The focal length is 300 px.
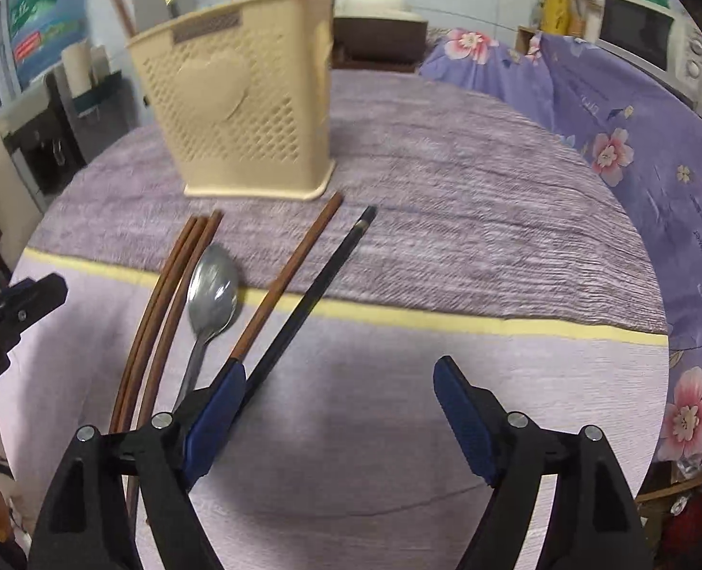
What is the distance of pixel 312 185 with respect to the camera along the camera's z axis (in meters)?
0.21

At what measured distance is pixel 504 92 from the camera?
53.7 cm

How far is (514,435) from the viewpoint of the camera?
6.6 cm

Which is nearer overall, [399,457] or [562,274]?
[399,457]

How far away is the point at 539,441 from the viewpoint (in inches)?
2.39

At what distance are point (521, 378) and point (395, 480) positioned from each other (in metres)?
0.08

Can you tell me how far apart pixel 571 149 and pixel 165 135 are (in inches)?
19.27

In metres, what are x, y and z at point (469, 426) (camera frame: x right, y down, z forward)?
(0.037, 0.044, 0.079)

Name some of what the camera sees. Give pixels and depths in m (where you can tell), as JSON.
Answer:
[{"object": "cream holder", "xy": [242, 112], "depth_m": 0.162}, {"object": "flowery purple cloth", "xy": [626, 131]}, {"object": "black chopstick", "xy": [319, 280], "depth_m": 0.171}, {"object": "metal spoon", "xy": [211, 295], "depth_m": 0.146}]

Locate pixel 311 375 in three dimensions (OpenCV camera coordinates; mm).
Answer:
(-19, 45, 140)

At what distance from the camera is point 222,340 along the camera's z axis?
15.0 cm

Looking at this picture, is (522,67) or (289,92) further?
(522,67)

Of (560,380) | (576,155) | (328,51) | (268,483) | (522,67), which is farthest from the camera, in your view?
(522,67)

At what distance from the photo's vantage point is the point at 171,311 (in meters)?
0.15

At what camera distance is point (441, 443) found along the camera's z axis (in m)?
0.12

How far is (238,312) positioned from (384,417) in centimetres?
9.9

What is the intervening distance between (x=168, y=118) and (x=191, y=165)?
0.05 metres

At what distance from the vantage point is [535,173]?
0.826 feet
